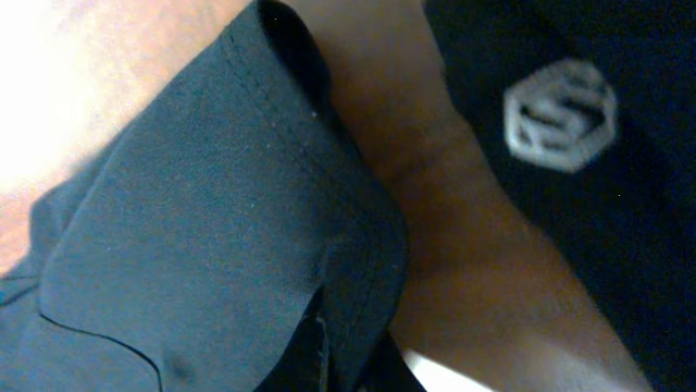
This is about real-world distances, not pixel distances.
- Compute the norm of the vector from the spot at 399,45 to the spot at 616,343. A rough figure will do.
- Close to 0.08 meters.
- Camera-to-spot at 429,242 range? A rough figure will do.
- Estimated at 0.08 meters.
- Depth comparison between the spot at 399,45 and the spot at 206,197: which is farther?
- The more distant is the spot at 206,197.
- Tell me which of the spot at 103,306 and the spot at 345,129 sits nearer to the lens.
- Should be the spot at 345,129.
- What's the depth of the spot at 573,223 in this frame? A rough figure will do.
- 0.06 meters or so.
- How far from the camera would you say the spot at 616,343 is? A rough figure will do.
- I'd estimate 0.07 meters.
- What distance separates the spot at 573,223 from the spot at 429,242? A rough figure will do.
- Just about 0.03 meters.
